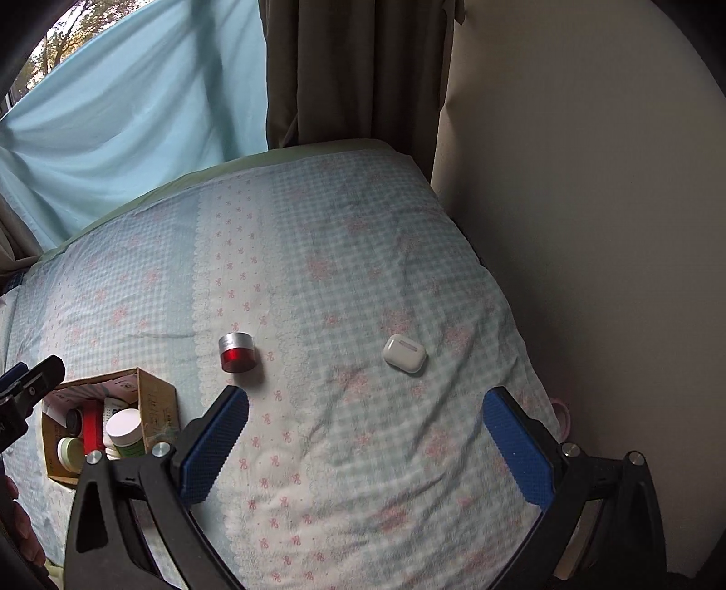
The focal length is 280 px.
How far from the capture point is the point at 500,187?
54.2 centimetres

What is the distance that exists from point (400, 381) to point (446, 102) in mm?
739

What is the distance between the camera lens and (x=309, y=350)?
39.7 cm

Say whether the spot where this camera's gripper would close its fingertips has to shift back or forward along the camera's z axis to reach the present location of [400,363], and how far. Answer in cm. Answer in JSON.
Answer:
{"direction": "forward", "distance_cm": 24.7}

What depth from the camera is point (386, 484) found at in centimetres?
30.5

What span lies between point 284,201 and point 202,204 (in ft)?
0.69

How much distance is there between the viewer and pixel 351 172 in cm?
58.2

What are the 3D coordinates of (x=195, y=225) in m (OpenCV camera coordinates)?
(-0.367, -0.186, 0.509)

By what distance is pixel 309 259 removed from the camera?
466mm

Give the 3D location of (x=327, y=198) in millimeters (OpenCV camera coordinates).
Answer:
(-75, -233, 543)

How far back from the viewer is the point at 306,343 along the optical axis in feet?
1.32

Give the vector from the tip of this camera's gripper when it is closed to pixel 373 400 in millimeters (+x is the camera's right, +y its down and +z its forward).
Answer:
(13, 85, 236)

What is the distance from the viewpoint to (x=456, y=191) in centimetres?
71.9

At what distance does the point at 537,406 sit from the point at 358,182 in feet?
1.83

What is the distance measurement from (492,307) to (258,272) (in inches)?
15.85

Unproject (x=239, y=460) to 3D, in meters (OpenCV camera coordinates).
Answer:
(-0.172, 0.208, 0.319)

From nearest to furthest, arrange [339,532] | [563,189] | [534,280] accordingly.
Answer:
[339,532]
[563,189]
[534,280]

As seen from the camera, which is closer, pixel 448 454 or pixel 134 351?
pixel 448 454

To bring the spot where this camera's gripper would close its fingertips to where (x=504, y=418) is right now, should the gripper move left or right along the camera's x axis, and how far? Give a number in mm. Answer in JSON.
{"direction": "right", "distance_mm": 53}

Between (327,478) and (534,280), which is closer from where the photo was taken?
(327,478)

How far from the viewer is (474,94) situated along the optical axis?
482 millimetres

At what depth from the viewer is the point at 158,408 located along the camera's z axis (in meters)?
0.29

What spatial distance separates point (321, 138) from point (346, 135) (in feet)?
0.25

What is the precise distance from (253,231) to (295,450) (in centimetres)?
40.1

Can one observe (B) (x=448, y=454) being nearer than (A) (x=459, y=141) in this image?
Yes

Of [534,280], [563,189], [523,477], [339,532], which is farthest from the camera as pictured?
[534,280]

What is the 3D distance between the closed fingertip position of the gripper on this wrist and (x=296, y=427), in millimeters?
267
